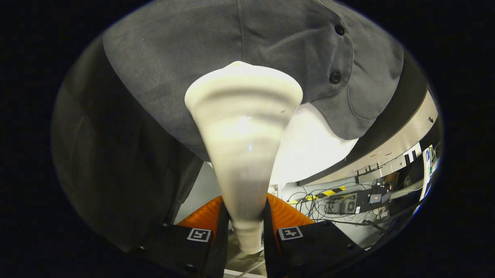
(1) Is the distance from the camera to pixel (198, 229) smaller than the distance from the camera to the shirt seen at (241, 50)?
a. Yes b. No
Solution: a
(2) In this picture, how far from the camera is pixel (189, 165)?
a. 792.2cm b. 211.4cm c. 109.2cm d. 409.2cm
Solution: c
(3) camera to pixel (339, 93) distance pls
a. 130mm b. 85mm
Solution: a
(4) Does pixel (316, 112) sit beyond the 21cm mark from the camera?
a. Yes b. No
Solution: b
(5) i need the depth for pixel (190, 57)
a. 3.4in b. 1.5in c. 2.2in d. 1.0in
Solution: a
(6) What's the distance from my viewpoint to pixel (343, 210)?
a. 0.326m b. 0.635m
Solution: b
